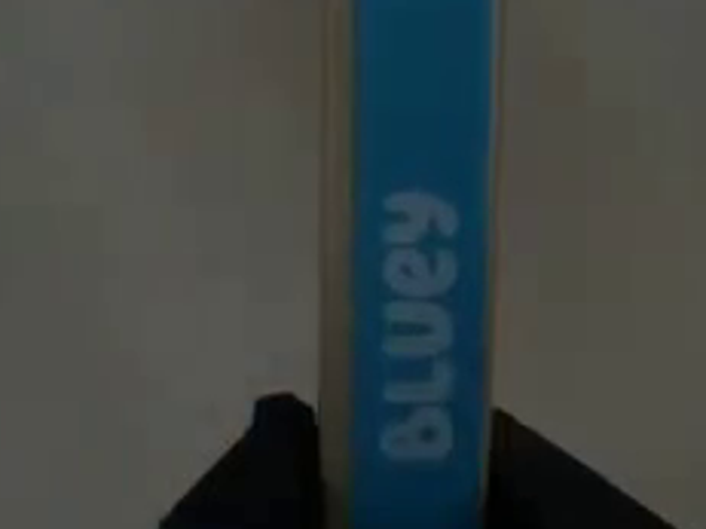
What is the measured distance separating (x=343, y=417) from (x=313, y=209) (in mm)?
106

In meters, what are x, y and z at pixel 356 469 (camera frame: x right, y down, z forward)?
(0.000, 0.017, 0.081)

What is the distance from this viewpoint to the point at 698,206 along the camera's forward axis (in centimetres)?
18.0

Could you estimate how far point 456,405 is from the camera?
0.081 meters

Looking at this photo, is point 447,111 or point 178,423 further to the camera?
point 178,423

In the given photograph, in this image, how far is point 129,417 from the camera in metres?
0.199

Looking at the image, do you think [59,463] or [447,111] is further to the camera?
[59,463]

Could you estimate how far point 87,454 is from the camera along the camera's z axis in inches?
7.96

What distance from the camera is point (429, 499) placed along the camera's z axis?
0.081 meters

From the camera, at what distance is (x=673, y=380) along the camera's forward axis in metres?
0.190

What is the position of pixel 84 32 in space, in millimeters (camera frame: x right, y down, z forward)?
(-49, -42, 177)

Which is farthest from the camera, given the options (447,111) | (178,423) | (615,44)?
(178,423)

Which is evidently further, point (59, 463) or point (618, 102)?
point (59, 463)

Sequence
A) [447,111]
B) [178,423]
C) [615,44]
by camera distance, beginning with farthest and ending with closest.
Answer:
[178,423] > [615,44] > [447,111]

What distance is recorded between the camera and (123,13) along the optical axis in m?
0.176

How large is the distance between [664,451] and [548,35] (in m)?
0.083

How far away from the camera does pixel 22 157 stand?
0.607 feet

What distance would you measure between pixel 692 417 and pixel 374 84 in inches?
5.43

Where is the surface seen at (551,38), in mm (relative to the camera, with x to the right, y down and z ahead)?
(34, -39, 173)

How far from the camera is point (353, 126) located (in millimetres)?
78

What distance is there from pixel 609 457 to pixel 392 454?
0.414 feet

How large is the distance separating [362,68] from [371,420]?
28 mm
